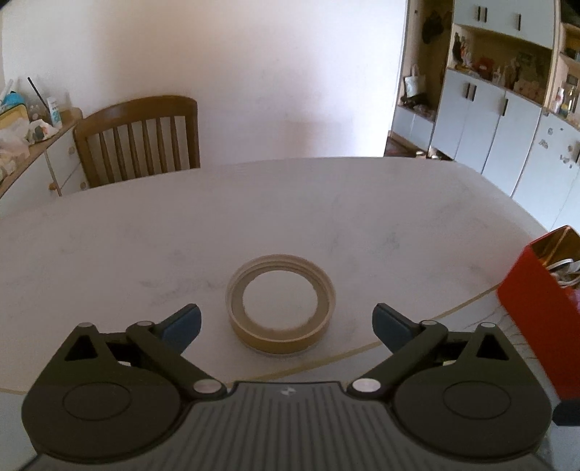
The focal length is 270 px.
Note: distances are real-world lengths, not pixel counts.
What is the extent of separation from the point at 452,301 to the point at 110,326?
11.42 inches

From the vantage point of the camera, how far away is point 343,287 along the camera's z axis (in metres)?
0.22

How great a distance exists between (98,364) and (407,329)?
0.11m

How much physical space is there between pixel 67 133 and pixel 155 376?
36.17 inches

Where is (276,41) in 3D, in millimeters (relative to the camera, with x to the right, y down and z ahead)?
(-38, -698, 753)

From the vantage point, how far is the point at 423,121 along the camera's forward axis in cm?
219.3

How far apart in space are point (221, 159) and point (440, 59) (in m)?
2.52

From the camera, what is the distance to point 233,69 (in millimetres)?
785

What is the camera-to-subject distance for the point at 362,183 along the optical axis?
35.2 cm

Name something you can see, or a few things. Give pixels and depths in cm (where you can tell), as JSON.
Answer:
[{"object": "tape roll", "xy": [280, 311], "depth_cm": 17.7}, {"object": "red box", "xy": [536, 307]}]

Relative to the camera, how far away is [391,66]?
0.91 metres

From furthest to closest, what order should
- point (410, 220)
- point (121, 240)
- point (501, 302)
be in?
point (410, 220) > point (121, 240) > point (501, 302)

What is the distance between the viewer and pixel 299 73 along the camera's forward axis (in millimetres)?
858

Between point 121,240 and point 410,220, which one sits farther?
point 410,220

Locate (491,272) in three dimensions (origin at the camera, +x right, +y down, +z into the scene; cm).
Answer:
(22.3, 3.4, 23.5)

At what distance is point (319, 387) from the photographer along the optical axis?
0.06 m

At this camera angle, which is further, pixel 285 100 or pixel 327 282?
pixel 285 100

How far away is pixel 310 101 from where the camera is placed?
945mm
